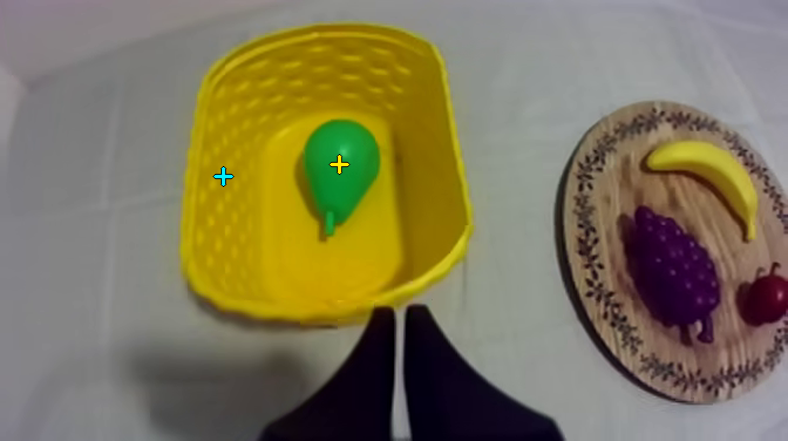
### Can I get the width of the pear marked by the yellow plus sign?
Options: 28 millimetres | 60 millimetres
60 millimetres

